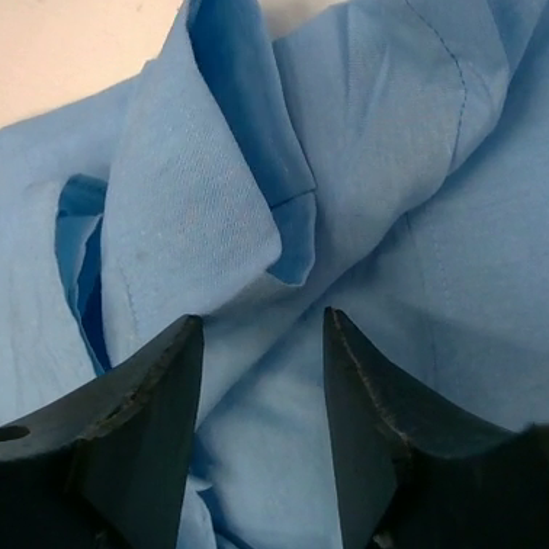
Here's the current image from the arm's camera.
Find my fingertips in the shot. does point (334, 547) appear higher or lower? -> lower
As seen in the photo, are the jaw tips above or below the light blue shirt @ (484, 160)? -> below
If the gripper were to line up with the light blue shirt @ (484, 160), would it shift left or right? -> right
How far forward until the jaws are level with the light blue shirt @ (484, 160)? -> about 1in
